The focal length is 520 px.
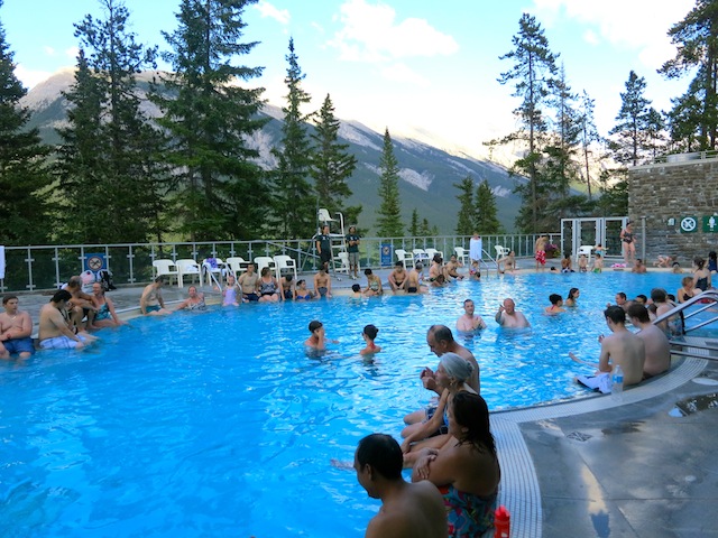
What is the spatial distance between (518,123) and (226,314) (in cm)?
3365

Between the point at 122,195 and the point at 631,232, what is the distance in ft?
80.9

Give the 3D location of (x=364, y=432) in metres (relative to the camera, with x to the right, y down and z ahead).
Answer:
(0.05, 1.65, 5.29)

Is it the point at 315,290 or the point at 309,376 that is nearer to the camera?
the point at 309,376

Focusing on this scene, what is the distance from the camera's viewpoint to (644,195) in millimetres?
26203

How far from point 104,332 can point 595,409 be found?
9.10 metres

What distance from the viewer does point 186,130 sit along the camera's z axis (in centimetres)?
2461

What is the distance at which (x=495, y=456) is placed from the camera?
2.81 meters

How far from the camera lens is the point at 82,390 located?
6.74 metres

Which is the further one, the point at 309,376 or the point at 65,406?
the point at 309,376

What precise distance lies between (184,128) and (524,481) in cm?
2469

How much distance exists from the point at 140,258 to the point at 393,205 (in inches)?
1580

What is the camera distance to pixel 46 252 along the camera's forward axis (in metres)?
14.2

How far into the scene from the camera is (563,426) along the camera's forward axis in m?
4.32

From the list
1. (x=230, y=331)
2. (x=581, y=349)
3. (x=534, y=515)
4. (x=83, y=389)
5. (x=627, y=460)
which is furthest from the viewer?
(x=230, y=331)

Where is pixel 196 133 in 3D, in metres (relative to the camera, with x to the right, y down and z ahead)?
(-7.91, -6.59, 25.50)

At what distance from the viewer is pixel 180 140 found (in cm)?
2603

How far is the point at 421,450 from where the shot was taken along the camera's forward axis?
3.96 m

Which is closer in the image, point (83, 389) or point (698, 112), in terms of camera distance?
point (83, 389)

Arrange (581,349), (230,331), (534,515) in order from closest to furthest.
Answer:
1. (534,515)
2. (581,349)
3. (230,331)

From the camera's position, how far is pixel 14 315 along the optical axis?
27.3ft

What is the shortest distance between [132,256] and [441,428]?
1387 cm

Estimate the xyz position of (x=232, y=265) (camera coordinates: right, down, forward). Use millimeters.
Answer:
(-4100, -128, 16984)
